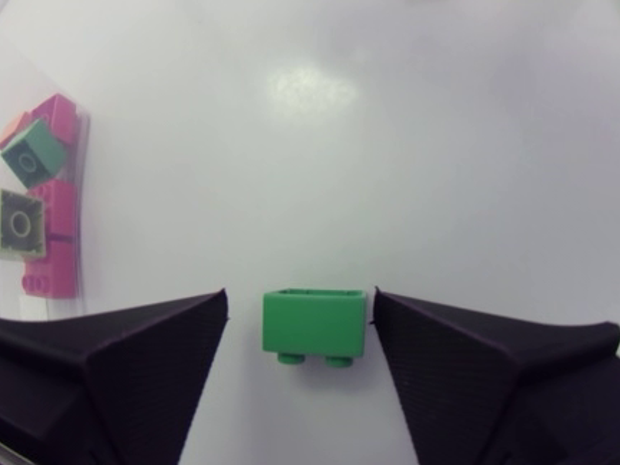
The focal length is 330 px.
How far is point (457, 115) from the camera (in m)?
0.13
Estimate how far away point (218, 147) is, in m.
0.15
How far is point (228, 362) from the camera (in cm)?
12.9
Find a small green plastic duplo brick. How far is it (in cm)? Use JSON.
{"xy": [313, 325], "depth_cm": 9.4}
